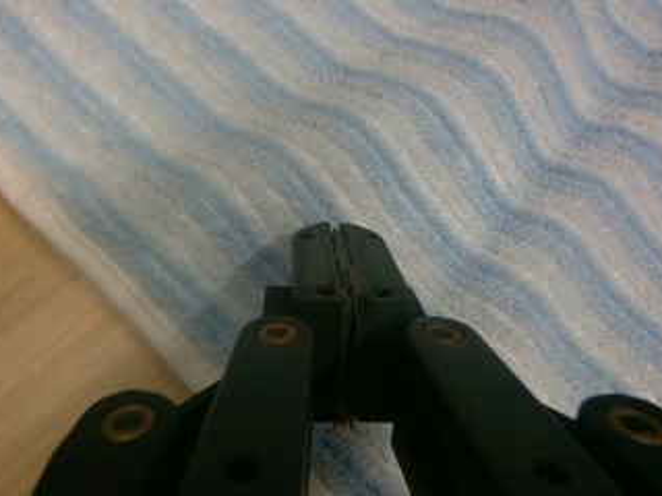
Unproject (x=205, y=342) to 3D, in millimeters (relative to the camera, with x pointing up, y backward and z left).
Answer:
(-19, -89, 25)

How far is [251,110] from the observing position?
0.114 metres

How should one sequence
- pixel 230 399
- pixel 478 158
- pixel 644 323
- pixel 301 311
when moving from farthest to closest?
pixel 478 158 > pixel 644 323 > pixel 301 311 > pixel 230 399

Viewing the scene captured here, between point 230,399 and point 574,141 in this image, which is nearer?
point 230,399

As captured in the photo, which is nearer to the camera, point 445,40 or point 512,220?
point 512,220

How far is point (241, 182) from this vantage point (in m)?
0.104

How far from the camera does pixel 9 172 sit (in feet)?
0.362

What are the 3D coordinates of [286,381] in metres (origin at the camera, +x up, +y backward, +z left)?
(-0.019, -0.064, 0.006)

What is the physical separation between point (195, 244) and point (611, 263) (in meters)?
0.107

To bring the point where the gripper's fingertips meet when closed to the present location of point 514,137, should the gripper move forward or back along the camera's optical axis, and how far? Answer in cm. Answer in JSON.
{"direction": "forward", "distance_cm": 2.2}

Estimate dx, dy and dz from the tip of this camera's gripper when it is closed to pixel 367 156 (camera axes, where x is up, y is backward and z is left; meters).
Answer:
(0.031, 0.000, -0.009)

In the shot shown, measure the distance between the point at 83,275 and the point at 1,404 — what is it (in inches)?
1.32

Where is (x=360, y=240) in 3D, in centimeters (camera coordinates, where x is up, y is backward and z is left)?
(0.2, -9.8, -0.6)

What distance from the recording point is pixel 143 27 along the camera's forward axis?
130 millimetres

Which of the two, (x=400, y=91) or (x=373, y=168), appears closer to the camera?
(x=373, y=168)

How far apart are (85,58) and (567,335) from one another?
0.145 metres

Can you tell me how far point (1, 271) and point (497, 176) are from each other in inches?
5.21

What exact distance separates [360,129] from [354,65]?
29 mm

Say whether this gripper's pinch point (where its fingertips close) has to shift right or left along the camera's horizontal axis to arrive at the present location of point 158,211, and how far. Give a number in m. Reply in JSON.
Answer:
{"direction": "left", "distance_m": 0.037}

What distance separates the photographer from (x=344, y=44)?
13.9cm

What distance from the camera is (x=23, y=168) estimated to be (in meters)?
0.111

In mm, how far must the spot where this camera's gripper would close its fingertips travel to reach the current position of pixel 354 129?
39

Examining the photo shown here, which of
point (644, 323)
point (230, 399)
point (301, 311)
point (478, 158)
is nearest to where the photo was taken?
point (230, 399)

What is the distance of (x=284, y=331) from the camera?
2.97 inches

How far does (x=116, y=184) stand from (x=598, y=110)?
14.1cm

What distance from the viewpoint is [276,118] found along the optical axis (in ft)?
0.376

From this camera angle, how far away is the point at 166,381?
0.085 m
